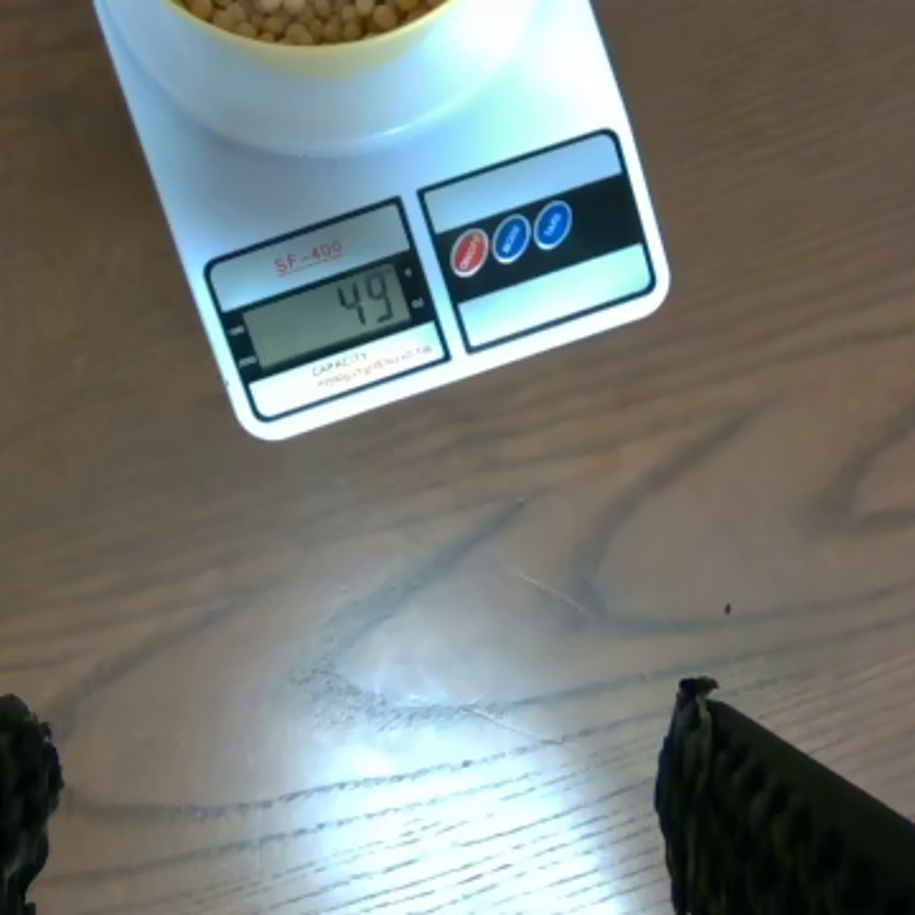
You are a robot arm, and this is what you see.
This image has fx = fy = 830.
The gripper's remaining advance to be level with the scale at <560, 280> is 7.9 in.
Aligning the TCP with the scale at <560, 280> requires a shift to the right.
